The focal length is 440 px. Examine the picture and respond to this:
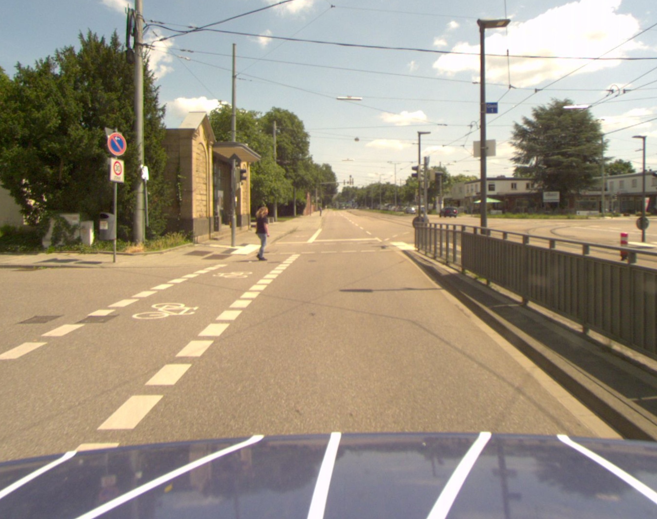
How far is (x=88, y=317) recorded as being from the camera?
654 centimetres

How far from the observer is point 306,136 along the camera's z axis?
2194 inches

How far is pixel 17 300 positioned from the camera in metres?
7.79

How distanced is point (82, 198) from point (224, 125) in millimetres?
20307

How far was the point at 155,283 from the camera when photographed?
9371 millimetres

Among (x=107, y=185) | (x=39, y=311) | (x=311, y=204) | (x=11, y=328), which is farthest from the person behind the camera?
(x=311, y=204)

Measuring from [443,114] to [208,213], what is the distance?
12.2 meters

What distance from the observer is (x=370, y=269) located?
879cm

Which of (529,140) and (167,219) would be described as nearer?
(167,219)

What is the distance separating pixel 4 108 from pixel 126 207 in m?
4.32

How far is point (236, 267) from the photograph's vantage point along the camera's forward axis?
487 inches

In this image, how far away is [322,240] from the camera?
71.9ft

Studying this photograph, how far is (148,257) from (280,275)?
17.7ft

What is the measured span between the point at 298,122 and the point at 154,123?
137 ft

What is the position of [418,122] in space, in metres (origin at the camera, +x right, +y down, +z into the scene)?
(3.83, -5.78, 17.95)

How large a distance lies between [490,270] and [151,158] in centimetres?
1207

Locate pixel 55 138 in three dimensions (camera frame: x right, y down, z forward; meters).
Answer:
(-8.58, -3.84, 13.73)

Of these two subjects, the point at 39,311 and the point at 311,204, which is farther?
the point at 311,204

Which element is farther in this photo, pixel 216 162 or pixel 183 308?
pixel 216 162

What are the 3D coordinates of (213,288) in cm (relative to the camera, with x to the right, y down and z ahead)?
(-223, 53, 882)

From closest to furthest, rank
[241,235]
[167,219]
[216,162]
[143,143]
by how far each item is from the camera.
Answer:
[143,143] → [167,219] → [216,162] → [241,235]

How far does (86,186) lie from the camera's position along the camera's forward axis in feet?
44.9

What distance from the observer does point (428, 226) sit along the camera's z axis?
12.6 m
